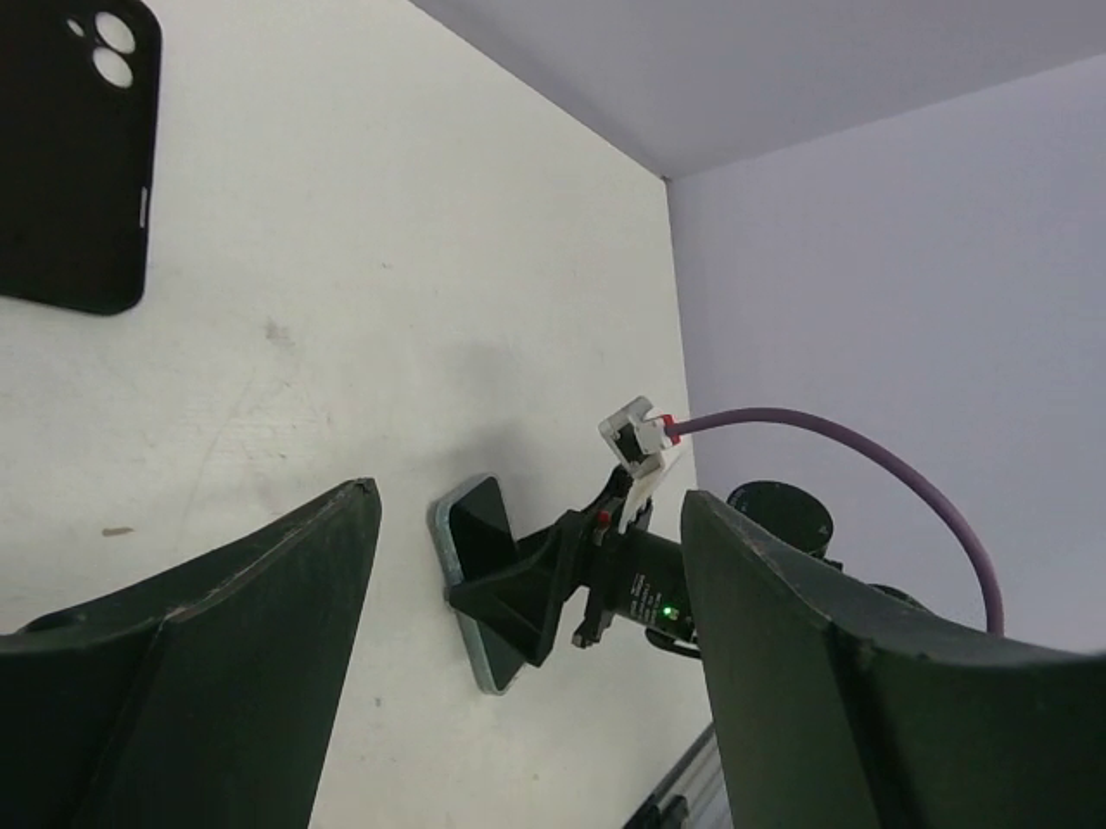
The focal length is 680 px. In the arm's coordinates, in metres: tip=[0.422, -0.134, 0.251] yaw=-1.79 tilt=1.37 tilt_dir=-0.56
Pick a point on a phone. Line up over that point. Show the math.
Phone: at (470, 527)
Where the gripper would land: (46, 548)
Gap right in the picture ≈ 0.252 m
Gap up in the picture ≈ 0.040 m
Picture right, in the arm's axes = (cos(yaw), sin(yaw)) = (cos(-1.79), sin(-1.79)) = (-0.217, -0.976)
Picture up, in the arm's axes = (-sin(yaw), cos(yaw)) = (0.976, -0.217)
Move = gap right × picture right + gap up × picture up = 0.252 × (-0.217, -0.976) + 0.040 × (0.976, -0.217) = (-0.016, -0.255) m
New position = tip + move = (0.422, -0.134) + (-0.016, -0.255) = (0.406, -0.389) m
Length of the move = √((-0.016)² + (-0.255)²) = 0.256 m
Lined up already (within 0.02 m)? 0.256 ≥ 0.02, so no
